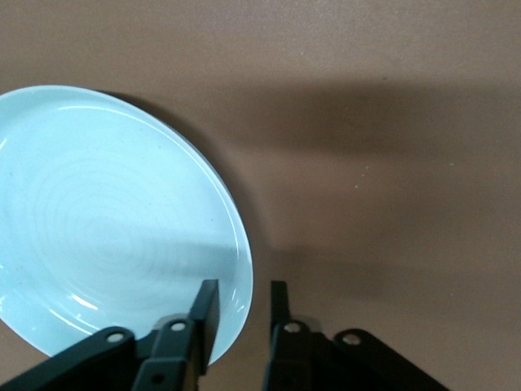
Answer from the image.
the plate located at [108, 219] left-right offset from the fingertips ... Left by 0.082 meters
approach-axis distance from the fingertips to the plate located at [108, 219] ... 0.040 meters
